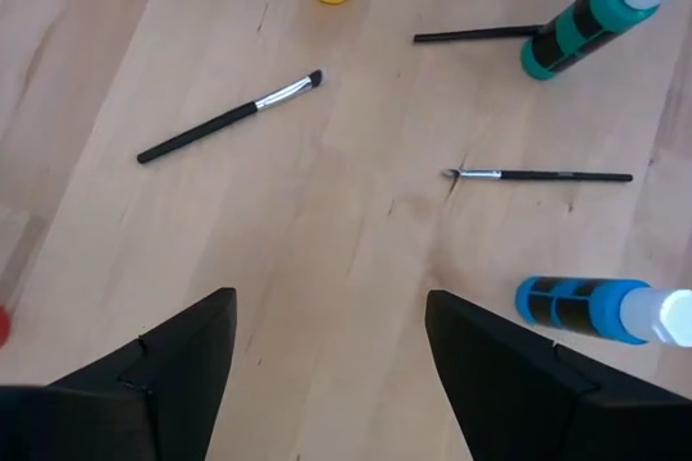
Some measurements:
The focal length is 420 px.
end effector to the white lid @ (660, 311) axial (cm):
7.2
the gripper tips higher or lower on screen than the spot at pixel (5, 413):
higher
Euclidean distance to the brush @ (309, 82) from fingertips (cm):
20.7
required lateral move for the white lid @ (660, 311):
right
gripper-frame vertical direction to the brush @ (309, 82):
up
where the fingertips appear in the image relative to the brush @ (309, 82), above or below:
below
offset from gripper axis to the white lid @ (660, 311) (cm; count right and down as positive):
[16.2, 4.4]
